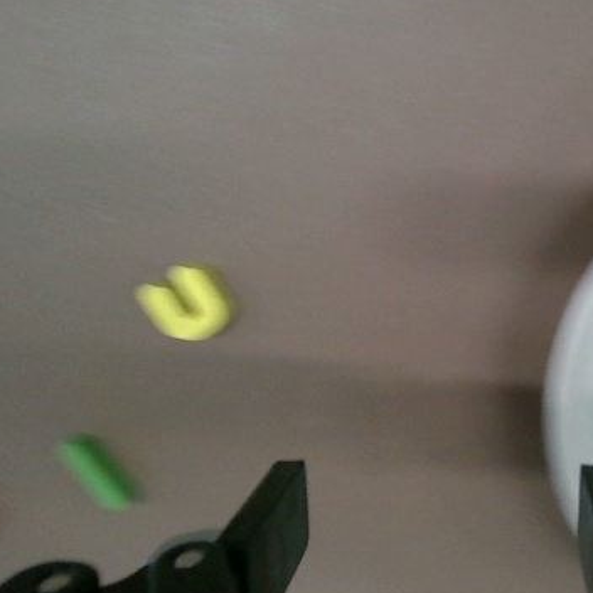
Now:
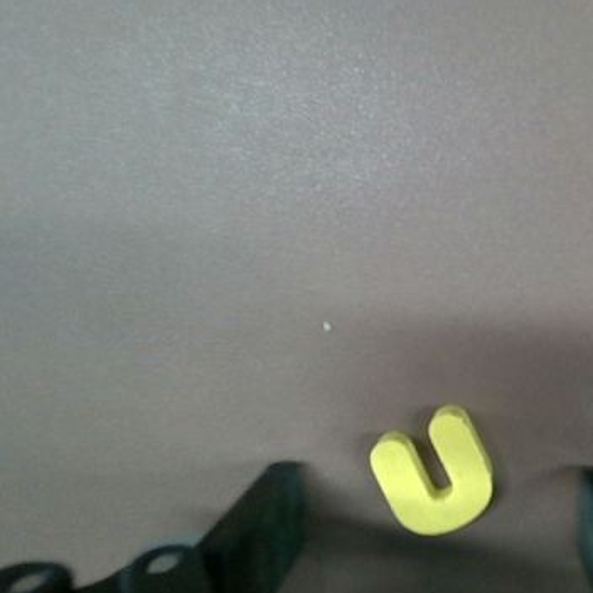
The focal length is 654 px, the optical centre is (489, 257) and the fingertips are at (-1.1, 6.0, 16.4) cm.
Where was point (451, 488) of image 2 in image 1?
[203, 313]
